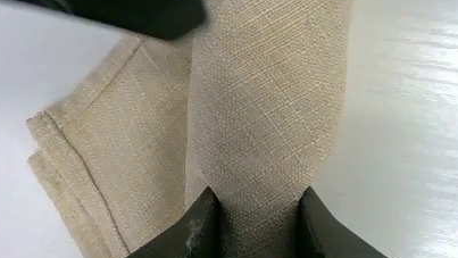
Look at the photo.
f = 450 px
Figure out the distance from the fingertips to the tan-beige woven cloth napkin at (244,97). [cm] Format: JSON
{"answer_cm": 4}
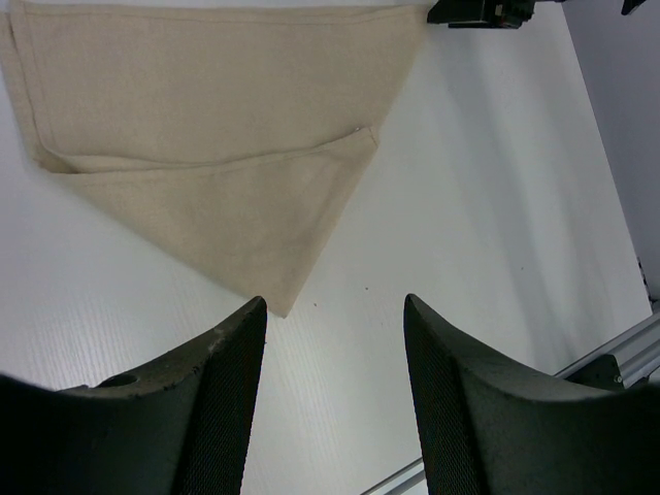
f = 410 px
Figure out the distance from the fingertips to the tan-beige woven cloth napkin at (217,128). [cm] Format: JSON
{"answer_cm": 32}
